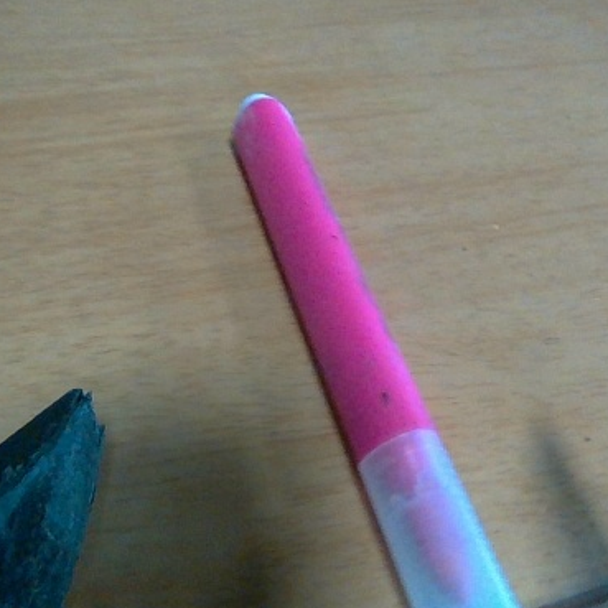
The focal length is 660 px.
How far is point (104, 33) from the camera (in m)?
0.205
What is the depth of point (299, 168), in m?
0.152
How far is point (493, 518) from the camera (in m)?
0.118
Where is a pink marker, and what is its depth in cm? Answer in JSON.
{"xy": [460, 598], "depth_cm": 9.9}
